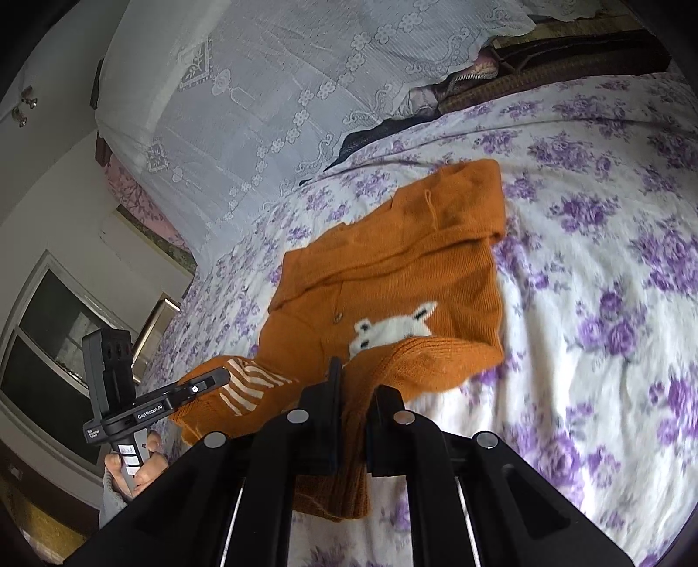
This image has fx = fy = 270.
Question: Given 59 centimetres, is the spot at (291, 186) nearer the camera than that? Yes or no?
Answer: No

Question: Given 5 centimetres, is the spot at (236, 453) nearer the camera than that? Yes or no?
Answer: No

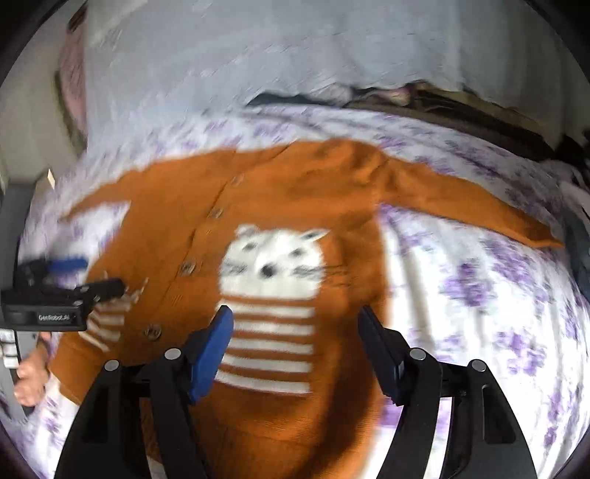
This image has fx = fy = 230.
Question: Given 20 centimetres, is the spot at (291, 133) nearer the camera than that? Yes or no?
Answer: No

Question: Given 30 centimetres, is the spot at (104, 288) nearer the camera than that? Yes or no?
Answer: Yes

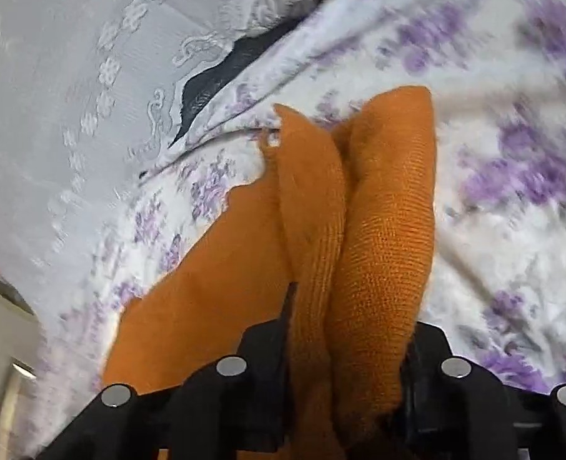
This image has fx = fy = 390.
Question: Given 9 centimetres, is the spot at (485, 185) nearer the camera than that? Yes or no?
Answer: No

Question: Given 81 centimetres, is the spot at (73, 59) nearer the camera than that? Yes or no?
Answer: Yes

